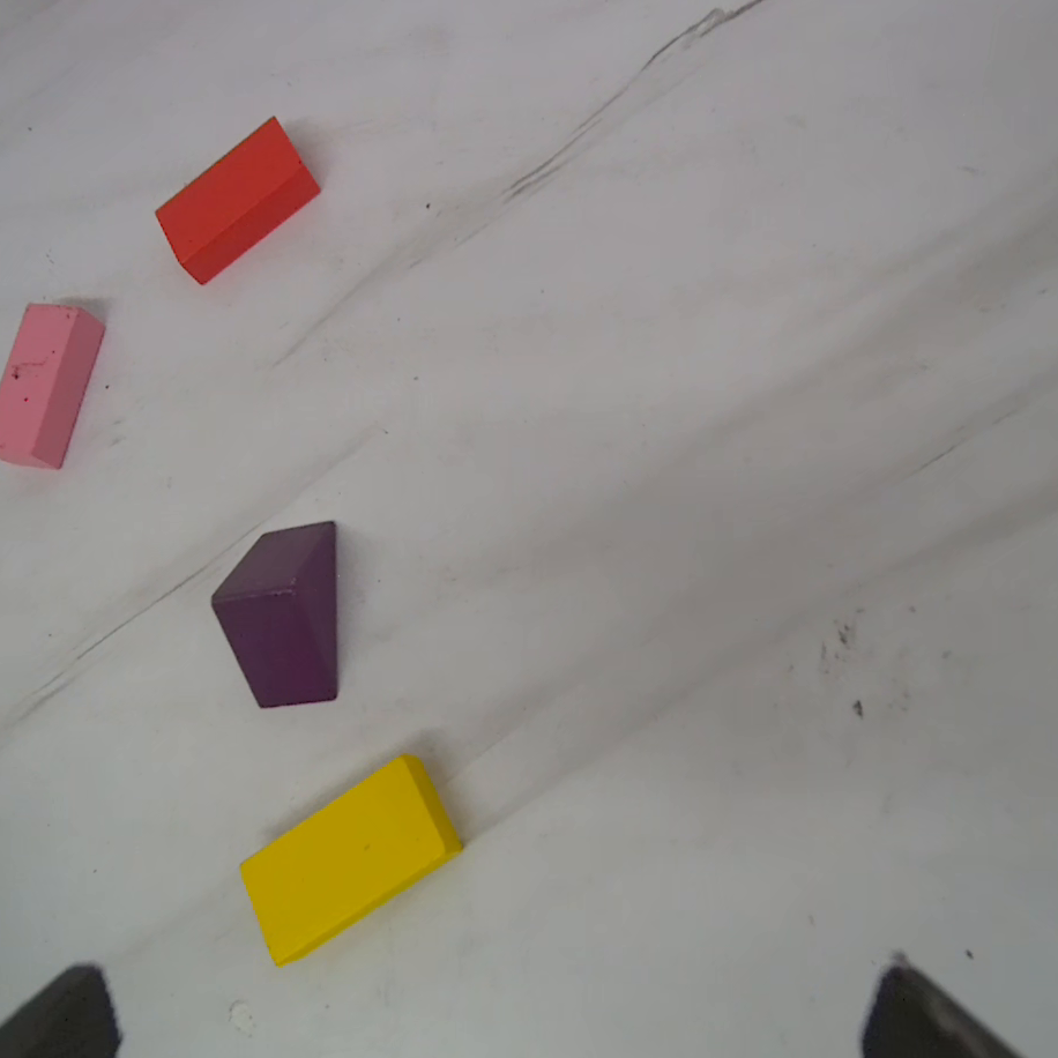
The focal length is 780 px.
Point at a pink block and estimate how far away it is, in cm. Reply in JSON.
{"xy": [61, 337], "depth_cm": 30.6}
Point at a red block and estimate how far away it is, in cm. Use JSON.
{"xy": [253, 188], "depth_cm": 29.8}
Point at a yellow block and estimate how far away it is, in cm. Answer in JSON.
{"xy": [377, 839], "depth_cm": 22.3}
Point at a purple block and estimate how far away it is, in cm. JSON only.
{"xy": [276, 593], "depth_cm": 23.5}
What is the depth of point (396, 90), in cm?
30.9
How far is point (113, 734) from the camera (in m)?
0.274
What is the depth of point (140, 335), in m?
0.316
